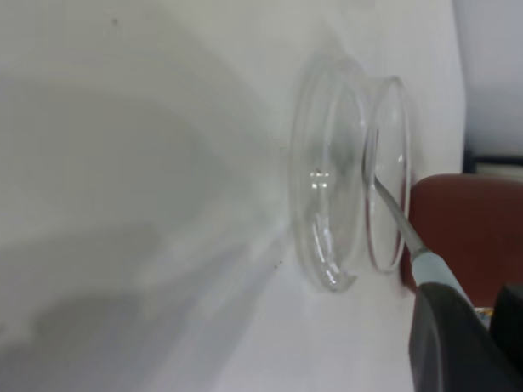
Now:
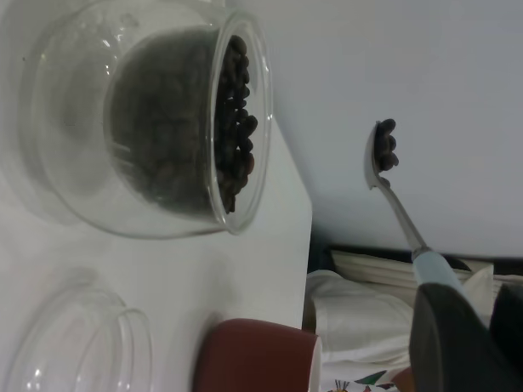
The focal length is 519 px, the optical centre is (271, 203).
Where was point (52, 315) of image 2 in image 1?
[318, 80]
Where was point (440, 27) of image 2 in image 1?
out of view
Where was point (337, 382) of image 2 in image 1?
hidden
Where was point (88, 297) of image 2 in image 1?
[340, 77]
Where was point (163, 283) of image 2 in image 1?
[384, 106]
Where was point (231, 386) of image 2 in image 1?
[450, 236]
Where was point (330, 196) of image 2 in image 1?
[487, 86]
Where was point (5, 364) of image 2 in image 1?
[291, 112]
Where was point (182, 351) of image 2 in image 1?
[394, 196]
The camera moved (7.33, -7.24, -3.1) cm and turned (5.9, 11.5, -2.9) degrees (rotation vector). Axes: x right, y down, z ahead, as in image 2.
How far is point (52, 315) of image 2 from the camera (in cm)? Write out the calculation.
In image 1: (318, 80)
Lens distortion: small
Corrected for the turn = (318, 80) rotated by (-5.9, -11.5, 2.9) degrees = (218, 135)
Disparity in y = 135 - 315 = -180 px
Pixels from centre = 135 - 203 = -68 px
Depth = (focal length * move down - pixels from centre * move ahead) / disparity = (519 * (-7.24) - (-68) * (-3.1)) / (-180) = (-3757.56 - 210.8) / (-180) = -3968.36 / (-180) = 22.0 cm
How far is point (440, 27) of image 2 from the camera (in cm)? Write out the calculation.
In image 1: out of view, so can't triangulate
Estimated depth ≈ 46.8 cm
